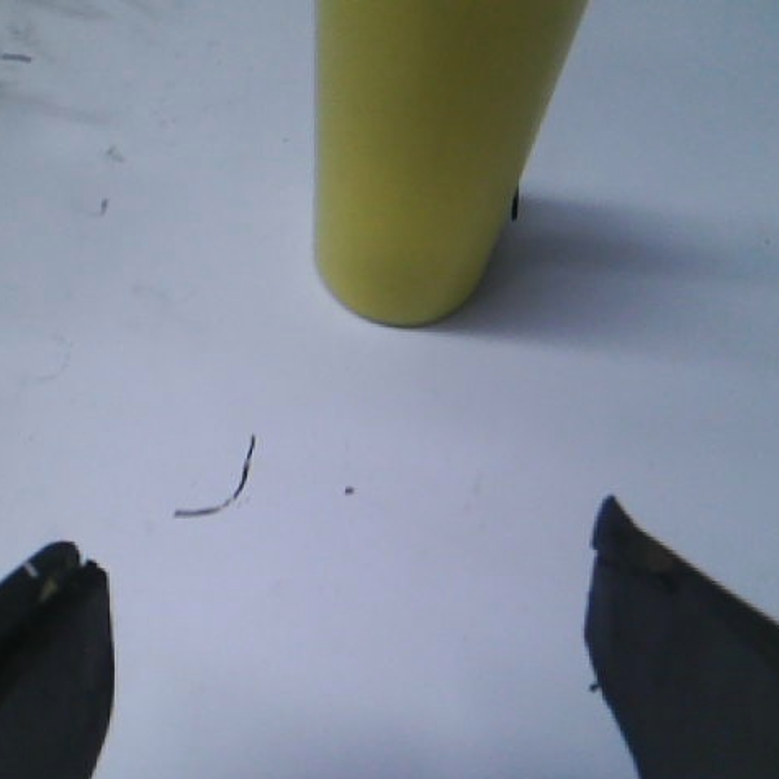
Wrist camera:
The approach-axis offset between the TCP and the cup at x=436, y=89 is 10.0 cm.
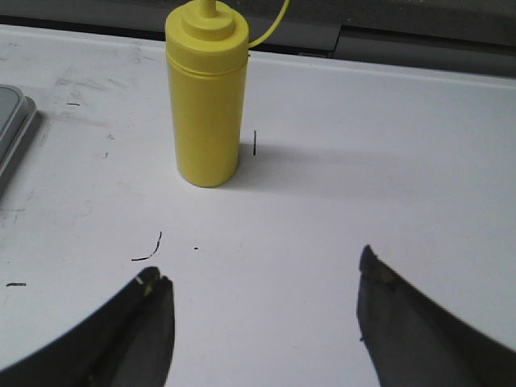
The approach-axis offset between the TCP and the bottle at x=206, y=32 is 19.0 cm.
